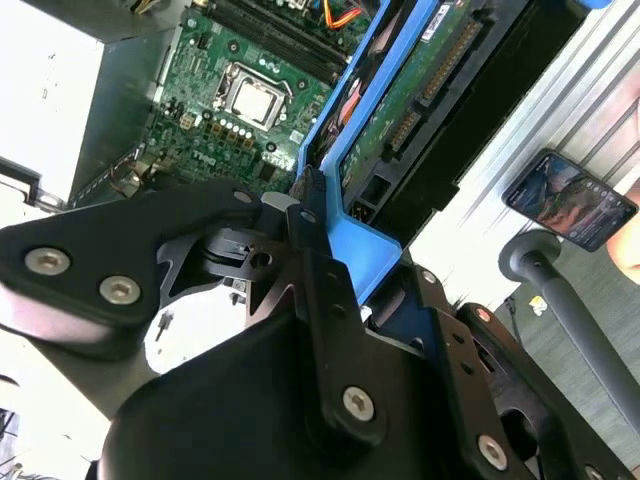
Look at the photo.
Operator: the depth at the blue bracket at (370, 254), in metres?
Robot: 0.13 metres.
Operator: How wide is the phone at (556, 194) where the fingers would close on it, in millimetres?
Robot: 78 millimetres.
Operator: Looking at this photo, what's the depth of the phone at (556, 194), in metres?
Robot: 0.47 metres.
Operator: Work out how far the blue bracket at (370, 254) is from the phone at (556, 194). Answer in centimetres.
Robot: 44 centimetres.
